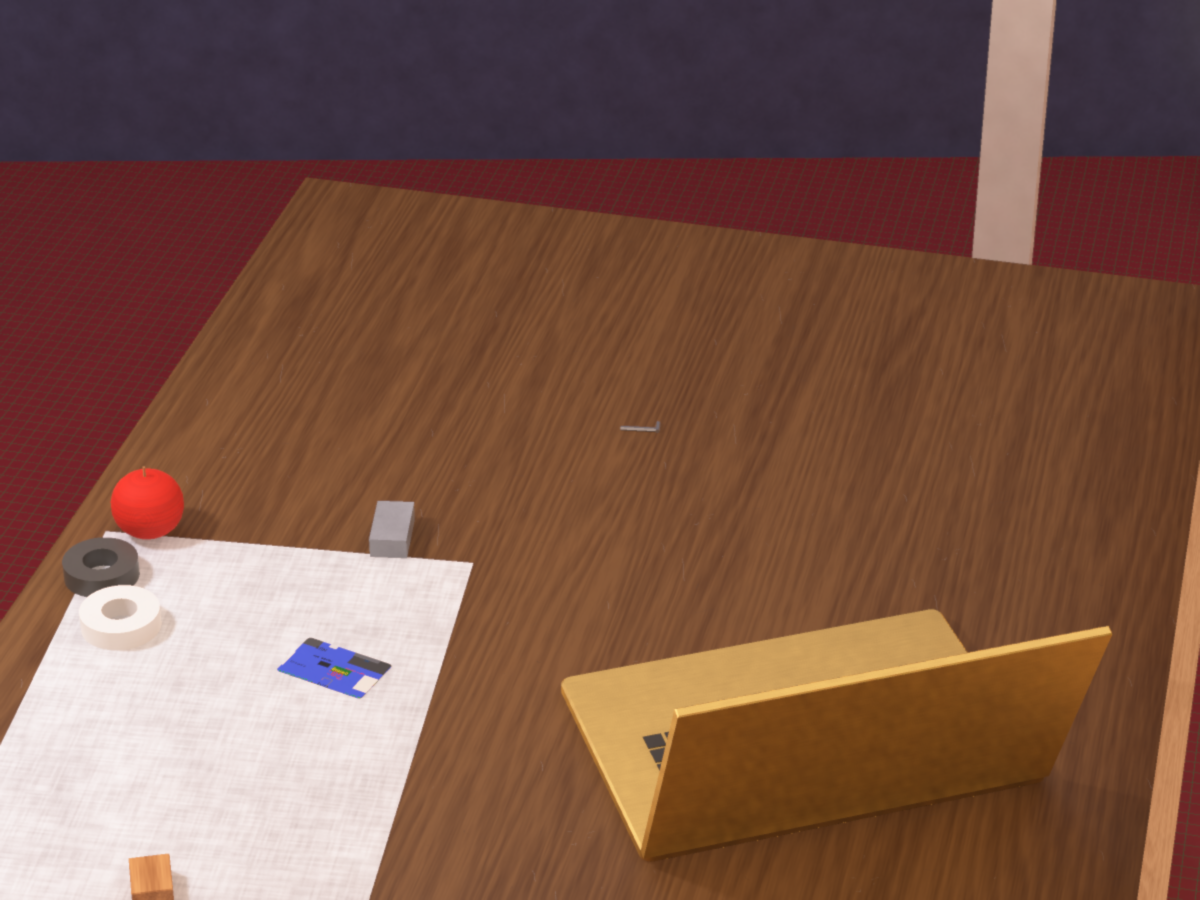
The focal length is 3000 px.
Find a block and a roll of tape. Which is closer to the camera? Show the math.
Block: pixel (151, 877), depth ≈ 235.4 cm
Roll of tape: pixel (121, 629), depth ≈ 262.3 cm
Compare the depths: 235.4 < 262.3
Answer: block
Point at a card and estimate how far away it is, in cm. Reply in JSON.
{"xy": [334, 668], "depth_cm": 260.7}
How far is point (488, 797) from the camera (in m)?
2.465
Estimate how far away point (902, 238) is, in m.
4.793
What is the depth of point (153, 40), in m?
4.887
